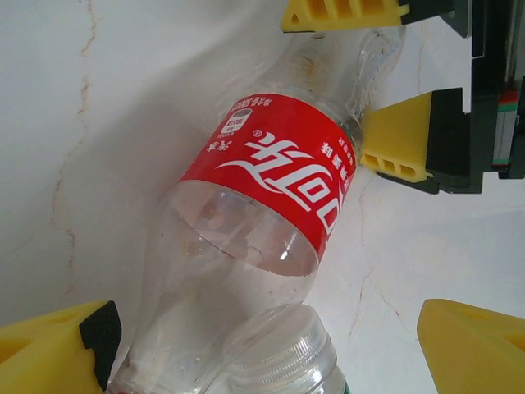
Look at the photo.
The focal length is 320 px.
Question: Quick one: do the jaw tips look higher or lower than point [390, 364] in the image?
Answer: Higher.

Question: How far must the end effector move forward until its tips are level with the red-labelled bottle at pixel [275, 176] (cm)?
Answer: 2.8 cm forward.

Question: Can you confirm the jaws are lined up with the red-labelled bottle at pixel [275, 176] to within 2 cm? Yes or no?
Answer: No

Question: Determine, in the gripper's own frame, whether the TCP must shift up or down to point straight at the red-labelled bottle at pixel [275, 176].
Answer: Up.

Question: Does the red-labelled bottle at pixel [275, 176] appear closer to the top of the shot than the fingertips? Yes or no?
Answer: Yes.

